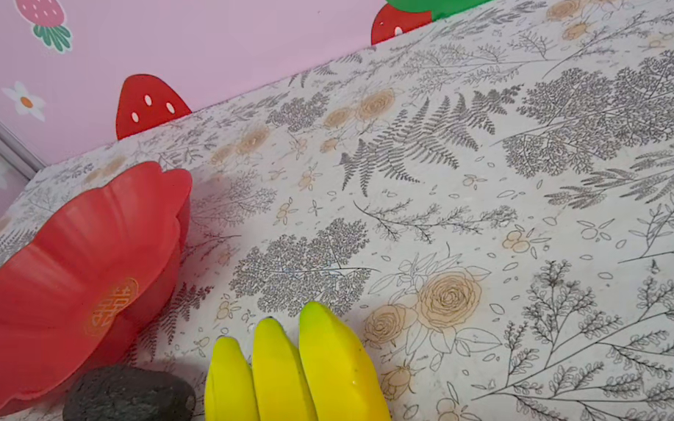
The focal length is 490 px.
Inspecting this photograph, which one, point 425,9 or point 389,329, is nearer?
point 389,329

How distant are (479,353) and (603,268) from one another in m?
0.077

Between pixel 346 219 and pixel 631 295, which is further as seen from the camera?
pixel 346 219

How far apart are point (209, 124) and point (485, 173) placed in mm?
405

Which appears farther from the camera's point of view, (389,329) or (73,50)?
(73,50)

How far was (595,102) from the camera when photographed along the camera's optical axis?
34.0 centimetres

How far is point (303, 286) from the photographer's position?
0.355 meters

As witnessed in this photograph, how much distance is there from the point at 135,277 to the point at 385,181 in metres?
0.254

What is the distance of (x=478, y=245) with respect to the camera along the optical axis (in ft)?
0.996

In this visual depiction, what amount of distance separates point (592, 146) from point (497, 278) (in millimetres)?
108

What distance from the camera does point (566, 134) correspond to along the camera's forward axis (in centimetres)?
33.2

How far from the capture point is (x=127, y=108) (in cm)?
77.3

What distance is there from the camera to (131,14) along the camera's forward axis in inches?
26.49

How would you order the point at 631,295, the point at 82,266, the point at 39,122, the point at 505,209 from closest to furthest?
the point at 631,295 < the point at 505,209 < the point at 82,266 < the point at 39,122

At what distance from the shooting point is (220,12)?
0.638 m

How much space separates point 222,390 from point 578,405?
177 millimetres

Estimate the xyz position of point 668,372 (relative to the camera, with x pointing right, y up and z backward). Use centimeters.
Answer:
(14.6, -6.7, -20.2)

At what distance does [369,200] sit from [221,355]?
6.50 inches

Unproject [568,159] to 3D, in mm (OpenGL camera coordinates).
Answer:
(150, 30, -316)

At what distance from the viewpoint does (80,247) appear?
0.511 meters

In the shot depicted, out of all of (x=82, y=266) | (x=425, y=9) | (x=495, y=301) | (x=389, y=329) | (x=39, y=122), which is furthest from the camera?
(x=39, y=122)

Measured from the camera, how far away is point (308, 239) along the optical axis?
38.8 cm

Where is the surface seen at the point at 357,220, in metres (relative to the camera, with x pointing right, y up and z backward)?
(0.017, -0.009, -0.376)
